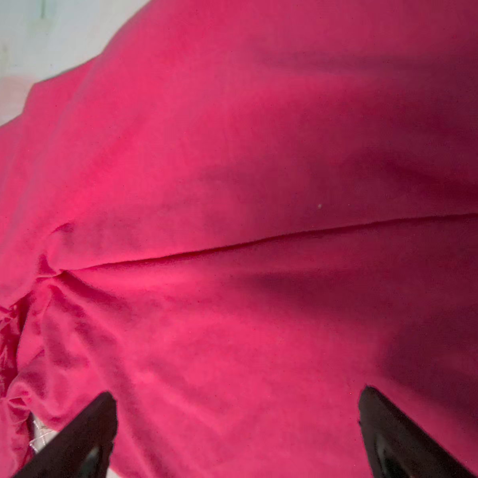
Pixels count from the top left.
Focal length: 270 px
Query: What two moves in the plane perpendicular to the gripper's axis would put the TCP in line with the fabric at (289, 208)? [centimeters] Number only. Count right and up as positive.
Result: 2.6, 5.0
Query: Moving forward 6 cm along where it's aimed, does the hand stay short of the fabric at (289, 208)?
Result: no
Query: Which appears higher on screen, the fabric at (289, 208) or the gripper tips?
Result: the fabric at (289, 208)
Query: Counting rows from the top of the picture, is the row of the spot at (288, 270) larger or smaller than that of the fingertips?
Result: smaller
